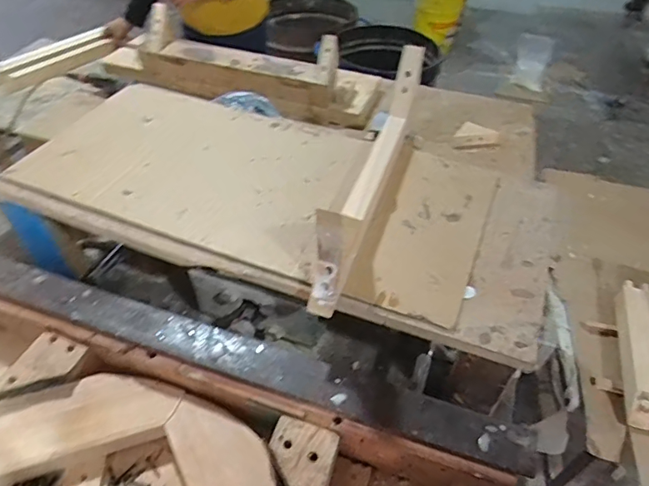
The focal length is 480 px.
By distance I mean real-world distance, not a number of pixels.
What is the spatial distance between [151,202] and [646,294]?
0.904 m

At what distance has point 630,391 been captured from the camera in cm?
79.1

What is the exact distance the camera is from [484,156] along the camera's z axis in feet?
3.715

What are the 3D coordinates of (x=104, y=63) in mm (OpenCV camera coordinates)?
(-646, -527, 1418)

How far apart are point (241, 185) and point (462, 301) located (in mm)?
375

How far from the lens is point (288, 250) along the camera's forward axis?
651 millimetres

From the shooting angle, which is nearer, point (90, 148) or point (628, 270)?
point (90, 148)

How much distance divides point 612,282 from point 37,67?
188.8 cm

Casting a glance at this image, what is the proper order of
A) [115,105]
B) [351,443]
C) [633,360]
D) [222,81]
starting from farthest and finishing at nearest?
1. [222,81]
2. [115,105]
3. [633,360]
4. [351,443]

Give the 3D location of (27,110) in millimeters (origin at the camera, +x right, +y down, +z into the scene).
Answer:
(-944, -423, 1543)

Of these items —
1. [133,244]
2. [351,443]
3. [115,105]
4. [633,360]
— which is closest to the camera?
[351,443]

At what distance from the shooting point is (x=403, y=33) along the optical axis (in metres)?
2.711

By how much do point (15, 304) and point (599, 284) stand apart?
3.371 ft

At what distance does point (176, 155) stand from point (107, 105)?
0.238m

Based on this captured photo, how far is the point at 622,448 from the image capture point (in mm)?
767

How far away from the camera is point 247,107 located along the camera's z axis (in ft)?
3.609

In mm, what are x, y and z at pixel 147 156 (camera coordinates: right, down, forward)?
(-292, -143, 793)

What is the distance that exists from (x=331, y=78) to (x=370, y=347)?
782 millimetres

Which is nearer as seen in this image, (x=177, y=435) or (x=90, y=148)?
(x=177, y=435)

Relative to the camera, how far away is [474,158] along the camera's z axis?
112.3 cm

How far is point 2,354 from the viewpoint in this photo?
2.288 feet

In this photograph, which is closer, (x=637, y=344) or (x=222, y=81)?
(x=637, y=344)

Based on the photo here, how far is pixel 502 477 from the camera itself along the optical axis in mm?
513
